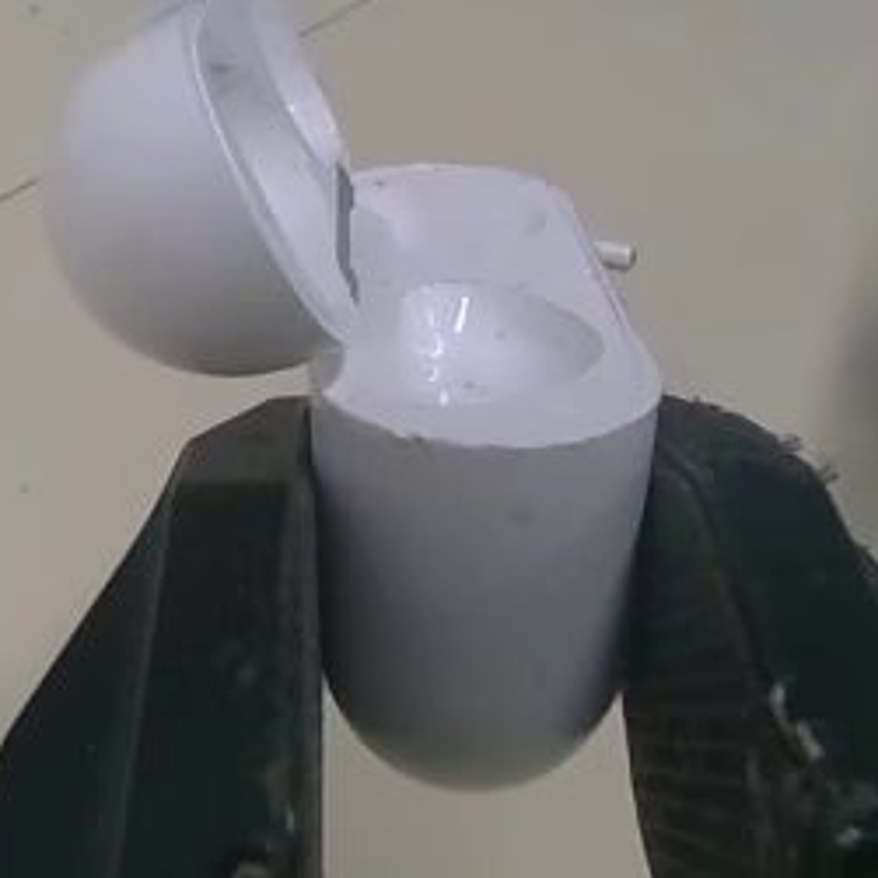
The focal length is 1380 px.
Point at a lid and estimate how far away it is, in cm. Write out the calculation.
Pixel: (197, 176)
Edge pixels: (133, 33), (267, 368)
Size in pixels = sqrt((267 - 133)**2 + (368 - 33)**2) = 361 px
Physical size ~ 2.1 cm
Depth = focal length * physical size / size in pixels = 1380 * 2.1 / 361 = 8.0 cm
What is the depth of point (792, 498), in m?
0.075
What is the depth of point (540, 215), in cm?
9.6
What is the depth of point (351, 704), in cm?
8.5
